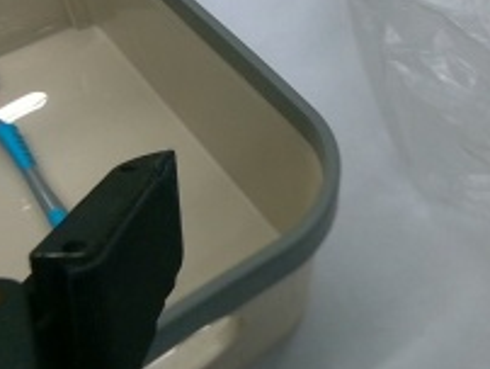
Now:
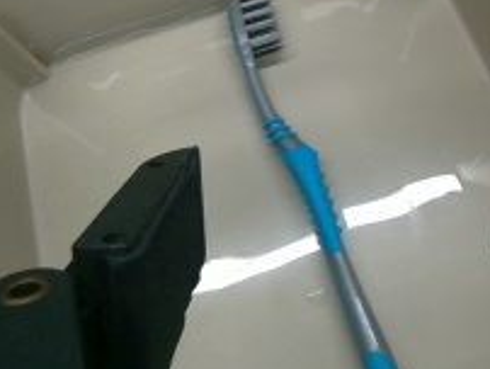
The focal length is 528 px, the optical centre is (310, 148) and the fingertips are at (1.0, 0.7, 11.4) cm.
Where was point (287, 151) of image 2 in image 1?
out of view
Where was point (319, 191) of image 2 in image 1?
[17, 144]
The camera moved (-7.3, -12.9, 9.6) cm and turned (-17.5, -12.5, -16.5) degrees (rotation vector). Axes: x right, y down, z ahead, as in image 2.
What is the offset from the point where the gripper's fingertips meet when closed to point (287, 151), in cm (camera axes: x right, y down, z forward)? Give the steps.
Same point in image 1: out of view, so can't triangulate
Depth ≈ 18.0 cm
Right of the camera = (x - centre x) · depth / focal length = (287 - 310) · 18.0 / 528 = -0.8 cm
Down from the camera = (y - centre y) · depth / focal length = (151 - 148) · 18.0 / 528 = 0.1 cm
Offset = (right, down, depth) - fingertips = (-0.8, 0.1, 18.0) - (1.0, 0.7, 11.4) = (-1.8, -0.6, 6.6) cm
Between the fingers? no
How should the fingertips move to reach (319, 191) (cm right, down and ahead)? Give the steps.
Same point in image 1: (17, 144)
Lens distortion: small
With the camera's turn undone = (17, 144) rotated by (17.5, 12.5, 16.5) degrees = (173, -81)
Parallax in y = -81 - 191 = -272 px
Pixels from centre = -81 - 148 = -229 px
Depth = (focal length · move down - pixels from centre · move ahead) / parallax = (528 · (-12.9) - (-229) · 9.6) / (-272) = (-6811.2 - (-2198.4)) / (-272) = -4612.8 / (-272) = 17.0 cm
Right of the camera = (x - centre x) · depth / focal length = (319 - 310) · 17.0 / 528 = 0.3 cm
Down from the camera = (y - centre y) · depth / focal length = (191 - 148) · 17.0 / 528 = 1.4 cm
Offset = (right, down, depth) - fingertips = (0.3, 1.4, 17.0) - (1.0, 0.7, 11.4) = (-0.7, 0.7, 5.6) cm
Between the fingers? no
